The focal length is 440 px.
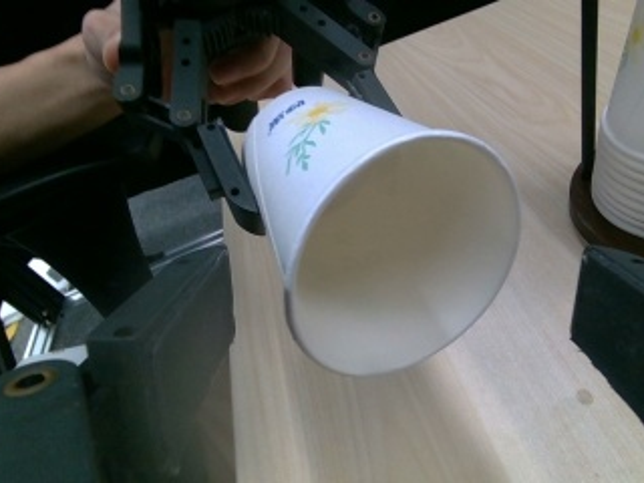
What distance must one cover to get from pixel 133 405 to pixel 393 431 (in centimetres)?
14.5

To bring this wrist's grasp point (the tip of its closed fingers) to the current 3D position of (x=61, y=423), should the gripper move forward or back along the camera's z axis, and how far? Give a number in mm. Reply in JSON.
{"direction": "back", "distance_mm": 57}

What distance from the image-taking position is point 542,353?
0.184 m

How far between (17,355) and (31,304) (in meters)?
0.154

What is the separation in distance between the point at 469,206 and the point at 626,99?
112 millimetres

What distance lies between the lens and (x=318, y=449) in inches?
7.50

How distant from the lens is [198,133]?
159 millimetres

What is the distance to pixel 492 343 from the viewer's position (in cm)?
19.5

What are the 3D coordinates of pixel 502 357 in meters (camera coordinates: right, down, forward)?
(0.081, 0.052, 0.189)

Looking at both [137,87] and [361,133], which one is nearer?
[361,133]

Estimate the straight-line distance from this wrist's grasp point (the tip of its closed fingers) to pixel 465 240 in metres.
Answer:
0.027

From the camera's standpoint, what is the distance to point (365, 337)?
0.417ft

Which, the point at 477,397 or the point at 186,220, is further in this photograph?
the point at 186,220

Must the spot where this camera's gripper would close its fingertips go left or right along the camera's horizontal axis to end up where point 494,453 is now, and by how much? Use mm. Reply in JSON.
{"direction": "right", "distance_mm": 48}

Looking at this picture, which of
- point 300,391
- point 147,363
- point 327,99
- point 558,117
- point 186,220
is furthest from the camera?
point 186,220

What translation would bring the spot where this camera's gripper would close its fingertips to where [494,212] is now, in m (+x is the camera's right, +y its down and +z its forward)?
(0.027, -0.014, 0.003)

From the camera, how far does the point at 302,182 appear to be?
9.9 cm

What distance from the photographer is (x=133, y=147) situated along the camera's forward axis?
1.172ft

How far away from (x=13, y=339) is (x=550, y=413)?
1.700 meters

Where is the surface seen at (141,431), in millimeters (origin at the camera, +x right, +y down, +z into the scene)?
(-26, 27, 65)

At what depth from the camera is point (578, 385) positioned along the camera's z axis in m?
0.170

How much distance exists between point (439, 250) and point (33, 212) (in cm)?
36.5

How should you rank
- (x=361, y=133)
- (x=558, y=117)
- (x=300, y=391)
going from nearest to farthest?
1. (x=361, y=133)
2. (x=300, y=391)
3. (x=558, y=117)

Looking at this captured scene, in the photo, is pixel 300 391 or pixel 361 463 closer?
pixel 361 463

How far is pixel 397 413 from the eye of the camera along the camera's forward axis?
189 mm

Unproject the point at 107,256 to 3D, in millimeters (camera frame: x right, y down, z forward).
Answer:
(-203, 14, 437)
